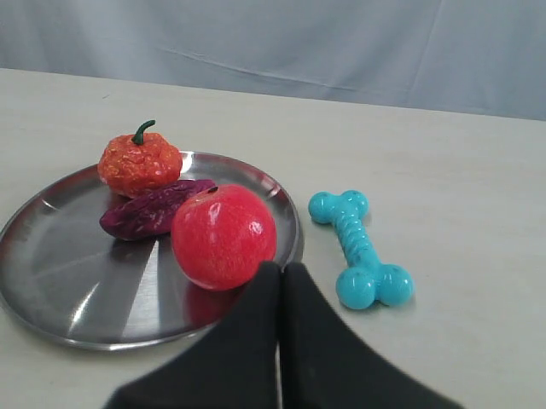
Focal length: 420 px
For this photo, is the spot at (x=227, y=349) or the turquoise bone at (x=359, y=247) closer to the camera?
=> The spot at (x=227, y=349).
Figure out the depth difference between the orange pumpkin toy at (x=139, y=163) and the closer silver plate at (x=51, y=281)
=> Approximately 63 mm.
am i right that the red apple at (x=223, y=237) is further from camera than the spot at (x=364, y=119)
=> Nope.
How much distance lies between the red apple at (x=223, y=237) and the spot at (x=182, y=372), point to point?
=> Approximately 256 mm.
Which of the spot at (x=119, y=105) and the spot at (x=182, y=372) is at the greater distance from the camera?
=> The spot at (x=119, y=105).
What is the true 3D distance from the turquoise bone at (x=359, y=247) to the silver plate at (x=51, y=281)?
=> Approximately 258 mm.
Say which is more distant from the camera: the spot at (x=474, y=31) or the spot at (x=130, y=250).
=> The spot at (x=474, y=31).
